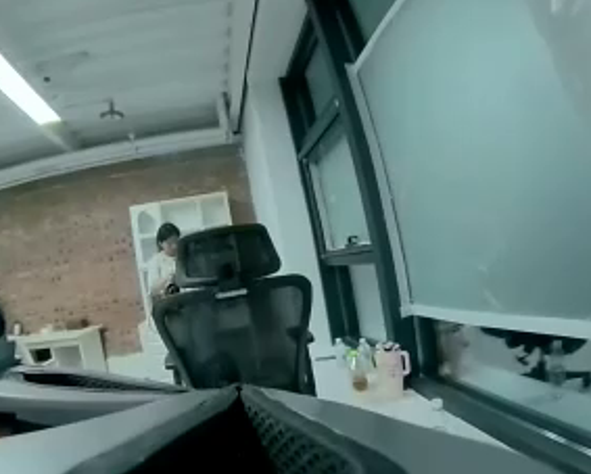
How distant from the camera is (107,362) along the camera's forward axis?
2852mm

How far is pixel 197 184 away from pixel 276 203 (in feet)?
4.488

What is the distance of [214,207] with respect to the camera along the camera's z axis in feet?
10.447

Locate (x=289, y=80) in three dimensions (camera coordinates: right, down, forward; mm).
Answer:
(-28, -1311, 2497)

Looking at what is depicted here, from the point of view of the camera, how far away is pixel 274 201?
238.0 cm

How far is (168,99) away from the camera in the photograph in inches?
109.42

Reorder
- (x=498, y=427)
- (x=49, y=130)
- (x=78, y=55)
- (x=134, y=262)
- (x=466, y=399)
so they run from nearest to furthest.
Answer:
(x=498, y=427)
(x=466, y=399)
(x=78, y=55)
(x=49, y=130)
(x=134, y=262)

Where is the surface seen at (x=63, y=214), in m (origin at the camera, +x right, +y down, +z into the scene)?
(-2.531, -0.263, 2.902)

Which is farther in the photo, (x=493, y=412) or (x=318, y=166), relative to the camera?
(x=318, y=166)

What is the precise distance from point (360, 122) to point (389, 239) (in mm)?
592

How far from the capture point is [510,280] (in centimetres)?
90.2

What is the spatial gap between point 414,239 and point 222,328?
91.0cm

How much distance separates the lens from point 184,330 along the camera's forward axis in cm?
89.8

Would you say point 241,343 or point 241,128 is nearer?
point 241,343

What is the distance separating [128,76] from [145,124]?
0.870m

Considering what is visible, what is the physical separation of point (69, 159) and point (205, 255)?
2.937 metres

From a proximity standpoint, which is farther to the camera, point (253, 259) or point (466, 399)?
point (466, 399)

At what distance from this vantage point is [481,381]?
117.5cm

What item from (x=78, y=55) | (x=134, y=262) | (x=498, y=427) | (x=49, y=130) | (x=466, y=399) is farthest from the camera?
(x=134, y=262)

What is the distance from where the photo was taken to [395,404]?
131.5cm

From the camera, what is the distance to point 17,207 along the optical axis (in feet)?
8.986

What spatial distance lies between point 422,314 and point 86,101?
122.49 inches

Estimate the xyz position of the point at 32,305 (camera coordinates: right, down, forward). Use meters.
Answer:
(-2.855, 0.770, 2.701)
